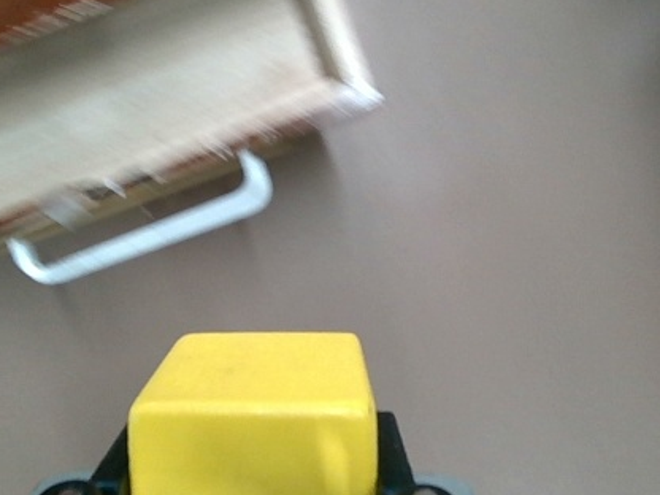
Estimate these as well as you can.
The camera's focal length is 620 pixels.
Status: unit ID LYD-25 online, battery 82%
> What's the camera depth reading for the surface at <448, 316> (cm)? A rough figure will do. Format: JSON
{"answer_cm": 56}
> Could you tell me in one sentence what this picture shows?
A yellow block with rounded edges sits at the bottom of the view between dark gripper parts, with a wooden drawer-like object with a pale handle at the upper left, against a plain greyish-brown surface.
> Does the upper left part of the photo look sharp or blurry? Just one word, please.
Blurry
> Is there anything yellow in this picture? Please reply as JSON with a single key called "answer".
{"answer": "yes"}
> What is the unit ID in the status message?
The unit ID is LYD-25.
